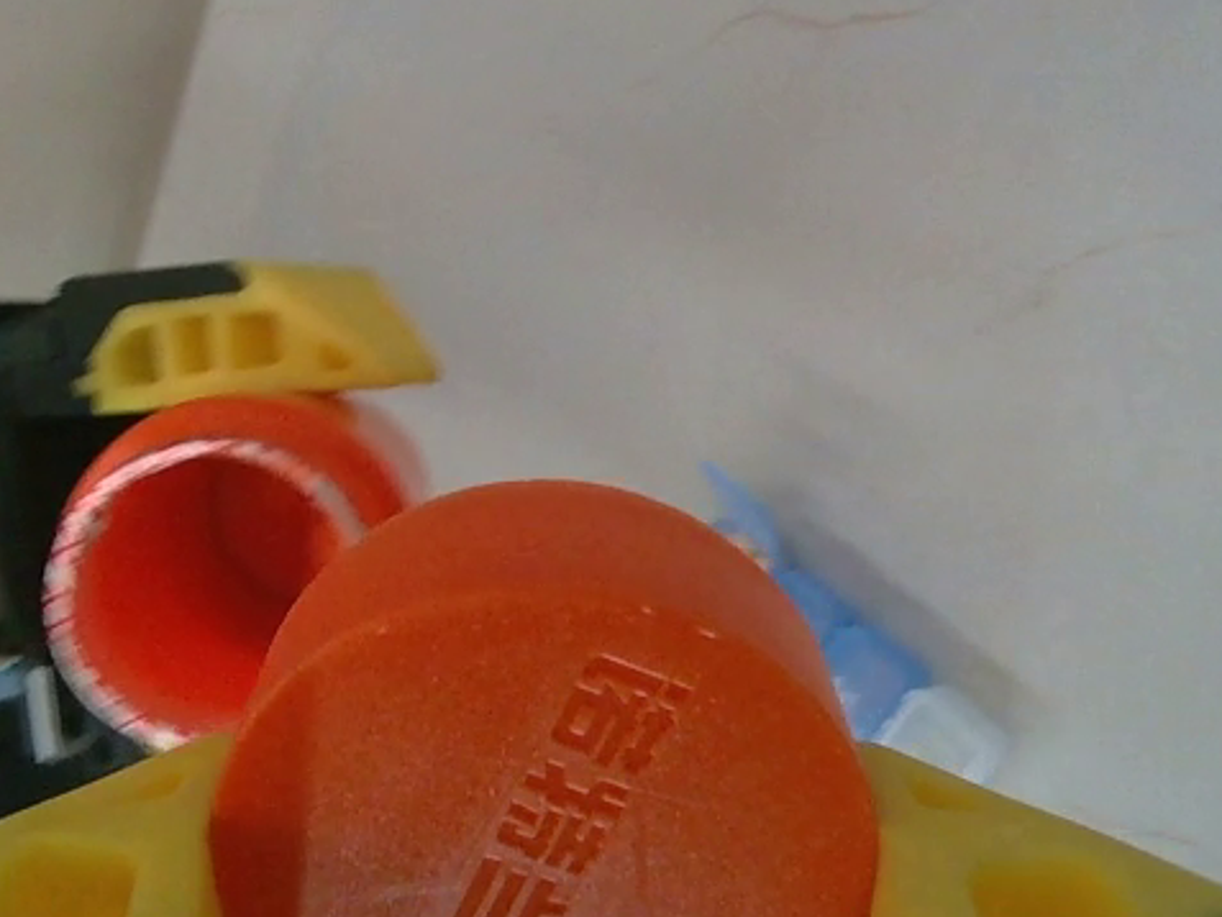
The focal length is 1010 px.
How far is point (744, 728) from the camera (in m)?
0.07
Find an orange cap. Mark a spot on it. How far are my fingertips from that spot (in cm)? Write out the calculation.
Where the fingertips would meet: at (552, 800), depth ≈ 9.4 cm
Orange cap: at (546, 805), depth ≈ 7.0 cm
Forward = object depth - fingertip depth = 7.0 - 9.4 = -2.4 cm
Right of the fingertips ≈ -0.1 cm
Down from the fingertips ≈ -0.8 cm
Total distance = sqrt(forward^2 + right^2 + down^2) = sqrt((-2.4)^2 + (-0.1)^2 + (-0.8)^2) = 2.5 cm
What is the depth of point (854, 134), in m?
0.35
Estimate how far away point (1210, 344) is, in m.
0.28
